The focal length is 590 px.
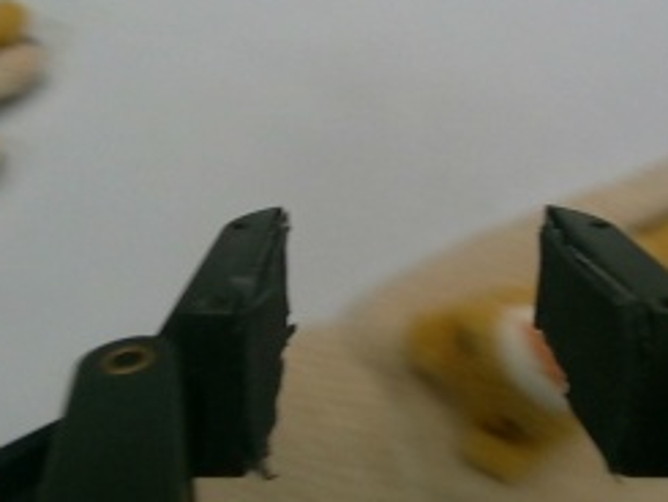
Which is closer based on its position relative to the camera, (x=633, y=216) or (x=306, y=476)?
(x=306, y=476)

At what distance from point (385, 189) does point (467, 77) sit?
5.8 centimetres

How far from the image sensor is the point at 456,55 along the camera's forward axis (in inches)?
8.51

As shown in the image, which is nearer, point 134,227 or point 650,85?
point 134,227

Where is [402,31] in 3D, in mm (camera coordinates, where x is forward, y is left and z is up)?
(222, -26, 84)

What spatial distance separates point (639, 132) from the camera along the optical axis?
19.9cm

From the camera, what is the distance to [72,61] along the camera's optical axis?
0.710 feet

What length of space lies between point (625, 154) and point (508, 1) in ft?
0.266

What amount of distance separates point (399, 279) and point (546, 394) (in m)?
0.055

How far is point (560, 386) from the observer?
0.359ft

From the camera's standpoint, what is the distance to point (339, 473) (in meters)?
0.134

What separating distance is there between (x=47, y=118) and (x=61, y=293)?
0.068 metres

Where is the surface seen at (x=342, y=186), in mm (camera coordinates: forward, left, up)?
(189, -3, 21)

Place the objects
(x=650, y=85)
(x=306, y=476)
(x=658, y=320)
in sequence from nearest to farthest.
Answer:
(x=658, y=320), (x=306, y=476), (x=650, y=85)

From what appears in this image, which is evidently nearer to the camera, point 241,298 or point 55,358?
point 241,298

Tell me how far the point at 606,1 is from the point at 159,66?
17.8 cm

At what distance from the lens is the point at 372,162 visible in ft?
0.635

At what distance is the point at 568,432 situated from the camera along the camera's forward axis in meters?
0.129

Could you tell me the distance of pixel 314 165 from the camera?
0.635 ft

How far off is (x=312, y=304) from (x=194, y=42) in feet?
0.377

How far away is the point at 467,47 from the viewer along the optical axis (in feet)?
0.715

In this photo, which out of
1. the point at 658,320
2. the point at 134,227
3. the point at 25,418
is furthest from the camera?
the point at 134,227

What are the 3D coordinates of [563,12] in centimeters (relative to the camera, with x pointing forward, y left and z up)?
(22.7, -9.1, 9.5)
